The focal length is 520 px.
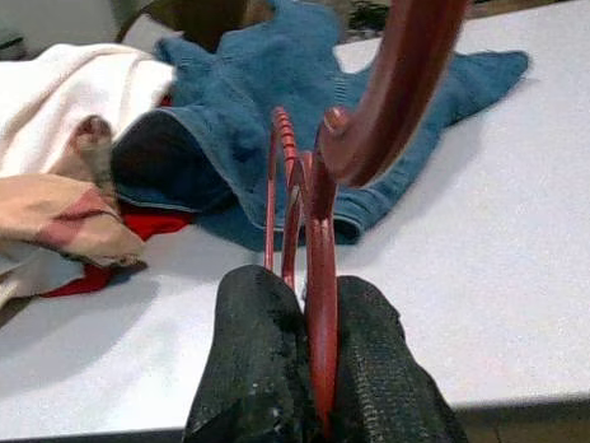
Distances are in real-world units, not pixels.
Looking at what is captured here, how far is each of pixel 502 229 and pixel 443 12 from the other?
10.27 inches

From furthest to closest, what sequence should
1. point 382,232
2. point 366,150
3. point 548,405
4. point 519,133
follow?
point 519,133
point 382,232
point 548,405
point 366,150

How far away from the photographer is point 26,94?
0.343 meters

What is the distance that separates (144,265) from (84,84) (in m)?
0.151

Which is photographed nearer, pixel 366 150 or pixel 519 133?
pixel 366 150

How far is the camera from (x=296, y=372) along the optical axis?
6.5 cm

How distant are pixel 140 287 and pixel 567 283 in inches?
8.85

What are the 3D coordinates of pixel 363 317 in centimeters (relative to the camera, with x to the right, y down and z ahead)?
(1.0, 1.4, 7.5)

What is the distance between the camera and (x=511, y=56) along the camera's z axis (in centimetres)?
50.9

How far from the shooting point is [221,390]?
0.062 m

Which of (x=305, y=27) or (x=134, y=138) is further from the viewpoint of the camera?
(x=305, y=27)

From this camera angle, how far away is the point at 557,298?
0.798 ft

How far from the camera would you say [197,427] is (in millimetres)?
60

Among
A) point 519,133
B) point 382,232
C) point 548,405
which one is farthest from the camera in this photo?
point 519,133

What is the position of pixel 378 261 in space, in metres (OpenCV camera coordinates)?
(0.045, 0.022, 0.285)

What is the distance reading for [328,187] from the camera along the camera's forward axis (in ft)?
0.268

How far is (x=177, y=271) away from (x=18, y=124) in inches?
5.75

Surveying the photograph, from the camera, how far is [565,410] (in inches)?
7.76

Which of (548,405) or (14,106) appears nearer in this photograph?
(548,405)

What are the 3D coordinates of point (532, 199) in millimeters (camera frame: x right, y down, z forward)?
(142, -13, 319)

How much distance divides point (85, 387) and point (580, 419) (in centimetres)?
21.2

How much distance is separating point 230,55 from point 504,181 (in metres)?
0.254

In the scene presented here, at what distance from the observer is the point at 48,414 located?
0.734ft
